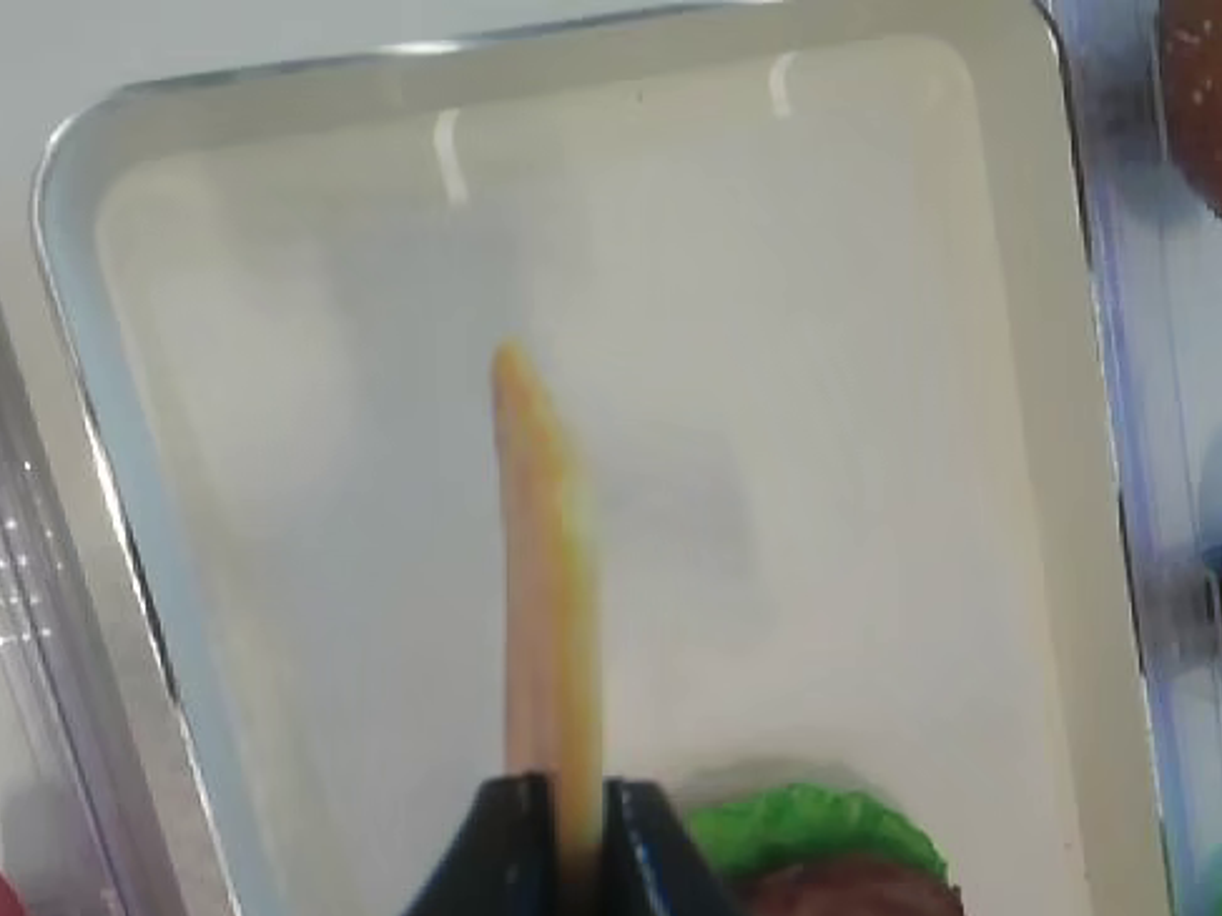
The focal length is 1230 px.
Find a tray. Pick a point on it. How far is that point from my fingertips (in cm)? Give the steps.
Where the fingertips would meet: at (575, 831), depth ≈ 12.1 cm
Tray: at (776, 237), depth ≈ 32.6 cm
Ahead = object depth − fingertip depth = 32.6 − 12.1 = 20.5 cm
Right of the fingertips ≈ 5.5 cm
Down from the fingertips ≈ -11.0 cm
Total distance = √(ahead² + right² + down²) = √(20.5² + 5.5² + (-11.0)²) = 23.9 cm
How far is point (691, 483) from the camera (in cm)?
32.8
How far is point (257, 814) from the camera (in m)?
0.306
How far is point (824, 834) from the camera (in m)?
0.325
